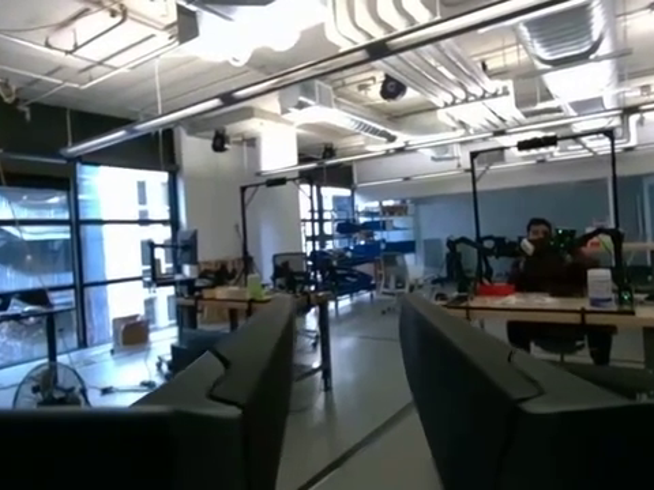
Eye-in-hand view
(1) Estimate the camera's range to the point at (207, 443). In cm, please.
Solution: 4.4 centimetres
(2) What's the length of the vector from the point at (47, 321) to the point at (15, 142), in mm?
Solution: 1974 millimetres
